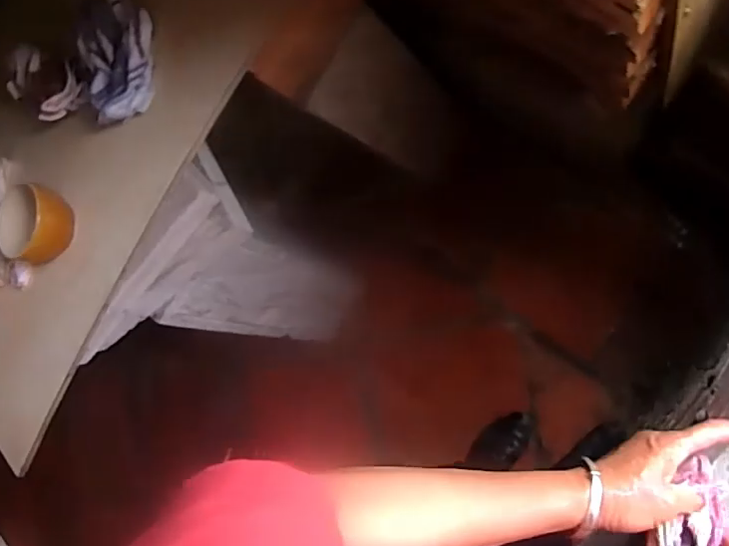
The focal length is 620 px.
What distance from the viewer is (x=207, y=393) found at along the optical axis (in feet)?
4.620

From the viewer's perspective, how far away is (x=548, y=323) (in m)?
1.108

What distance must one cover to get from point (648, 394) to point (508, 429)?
281 mm

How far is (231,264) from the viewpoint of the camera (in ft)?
2.836

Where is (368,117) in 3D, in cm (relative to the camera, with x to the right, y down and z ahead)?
(0.7, -22.0, 85.3)

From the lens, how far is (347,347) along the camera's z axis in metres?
1.253

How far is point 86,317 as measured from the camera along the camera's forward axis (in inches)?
24.01

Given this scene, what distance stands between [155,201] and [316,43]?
266mm

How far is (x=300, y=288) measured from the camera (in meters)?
1.114

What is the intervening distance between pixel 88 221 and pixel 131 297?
0.414ft

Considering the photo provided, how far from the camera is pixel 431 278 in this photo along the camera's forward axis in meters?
1.158

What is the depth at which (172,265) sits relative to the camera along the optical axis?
0.735m

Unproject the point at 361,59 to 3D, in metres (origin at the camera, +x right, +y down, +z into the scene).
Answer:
(-0.002, -0.276, 0.765)

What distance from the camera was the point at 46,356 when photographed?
0.628 metres

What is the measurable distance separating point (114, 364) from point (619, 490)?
54.58 inches

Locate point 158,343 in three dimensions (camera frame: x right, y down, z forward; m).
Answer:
(-0.505, 0.180, 1.451)
